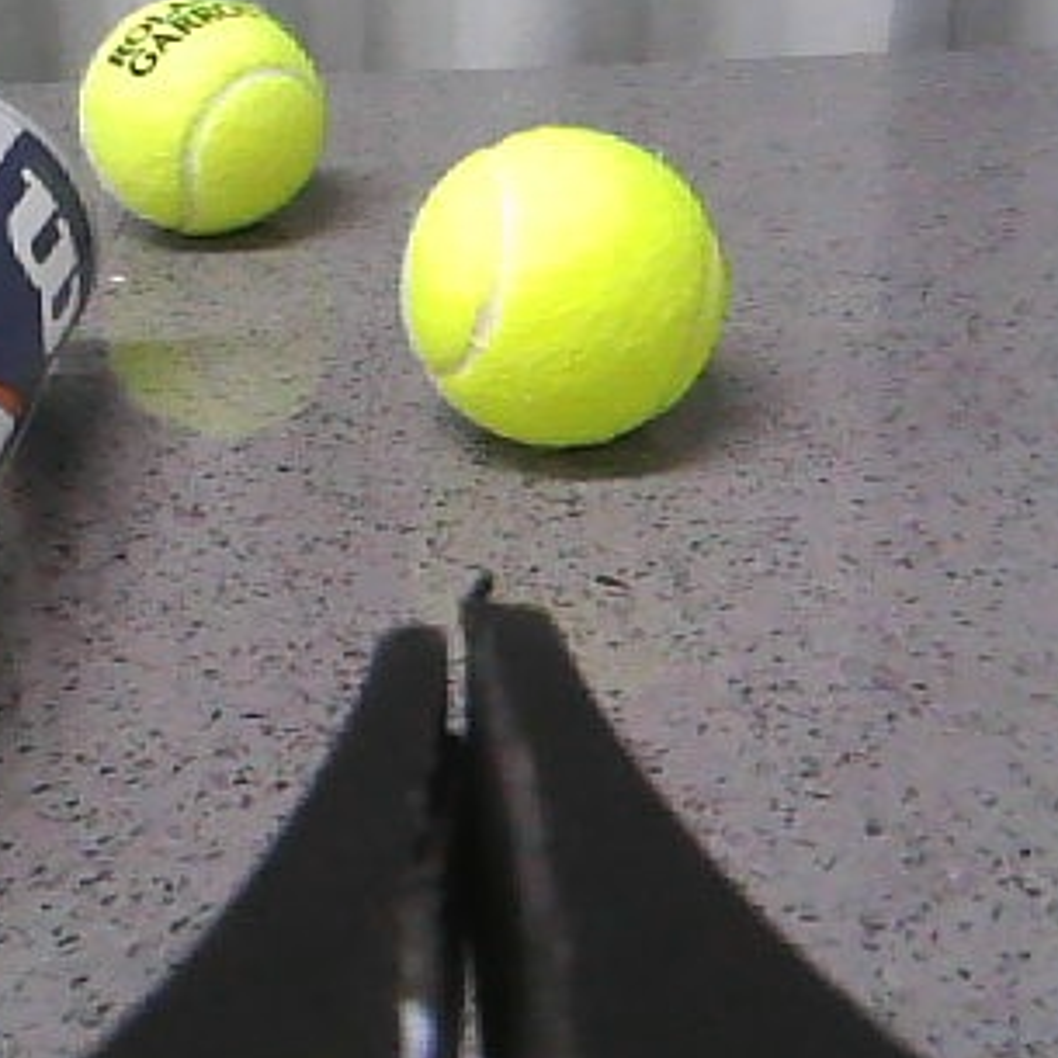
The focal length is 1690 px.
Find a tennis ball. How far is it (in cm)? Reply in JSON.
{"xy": [567, 282], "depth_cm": 31.8}
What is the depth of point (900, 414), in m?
0.361
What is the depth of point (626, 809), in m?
0.087
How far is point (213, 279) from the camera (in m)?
0.456
